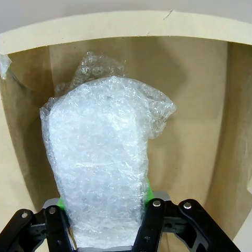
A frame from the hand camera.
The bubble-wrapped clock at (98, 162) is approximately 6 cm in width.
